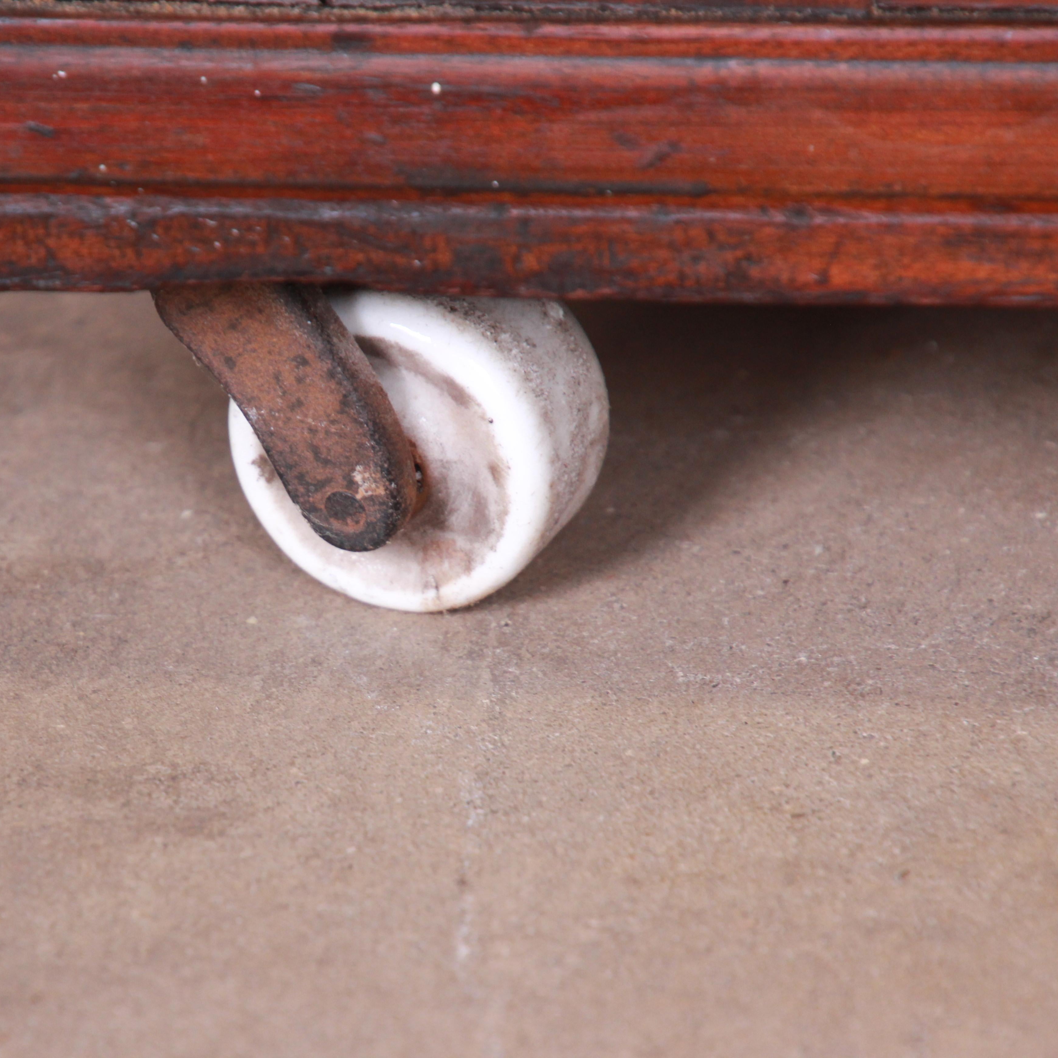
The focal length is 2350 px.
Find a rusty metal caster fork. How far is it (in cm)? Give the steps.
Position in the image: (305, 403)
Opposite edges: (214, 286), (401, 527)
Apparent size = √((401 - 214)² + (527 - 286)²) = 305 px
True size ≈ 3.7 cm
Distance = focal length × true size / apparent size = 2350 × 3.7 / 305 = 28.5 cm
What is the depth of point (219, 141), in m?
0.266
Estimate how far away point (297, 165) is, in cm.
26.7
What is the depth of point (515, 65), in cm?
26.2
